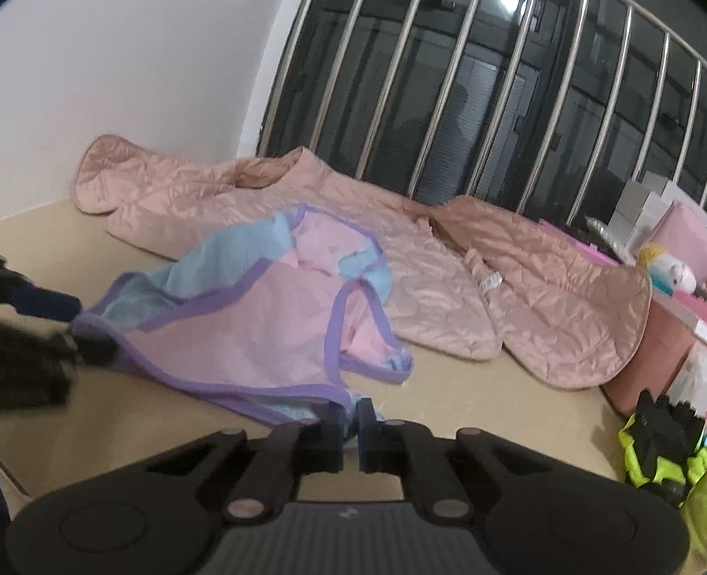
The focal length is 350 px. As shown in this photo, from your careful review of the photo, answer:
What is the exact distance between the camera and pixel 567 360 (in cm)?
37.1

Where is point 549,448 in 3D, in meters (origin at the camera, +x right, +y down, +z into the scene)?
(0.164, 0.129, 0.235)

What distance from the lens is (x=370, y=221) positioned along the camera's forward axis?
2.200 feet

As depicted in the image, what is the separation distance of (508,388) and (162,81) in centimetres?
80.0

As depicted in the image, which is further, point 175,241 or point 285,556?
point 175,241

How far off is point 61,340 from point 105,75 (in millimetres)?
575

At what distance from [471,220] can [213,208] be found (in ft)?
1.53

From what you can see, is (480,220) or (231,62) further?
(231,62)

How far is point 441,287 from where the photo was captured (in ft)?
1.49

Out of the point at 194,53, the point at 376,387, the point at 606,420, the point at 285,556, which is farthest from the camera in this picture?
the point at 194,53

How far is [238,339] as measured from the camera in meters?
0.23

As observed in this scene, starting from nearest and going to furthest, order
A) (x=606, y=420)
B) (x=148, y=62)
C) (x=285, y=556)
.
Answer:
1. (x=285, y=556)
2. (x=606, y=420)
3. (x=148, y=62)

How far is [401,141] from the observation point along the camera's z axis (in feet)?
2.64

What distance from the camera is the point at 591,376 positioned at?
1.087ft

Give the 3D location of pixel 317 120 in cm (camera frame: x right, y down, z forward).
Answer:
(-8.6, -41.5, 79.1)

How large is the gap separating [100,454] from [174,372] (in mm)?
71

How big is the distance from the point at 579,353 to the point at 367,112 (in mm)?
707

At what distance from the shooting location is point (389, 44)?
0.72 m

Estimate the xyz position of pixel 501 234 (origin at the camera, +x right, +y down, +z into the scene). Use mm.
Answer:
(278, -104, 614)

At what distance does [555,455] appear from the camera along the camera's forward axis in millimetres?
227

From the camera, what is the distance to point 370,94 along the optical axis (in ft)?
2.53

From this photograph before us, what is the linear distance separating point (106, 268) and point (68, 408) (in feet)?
0.62
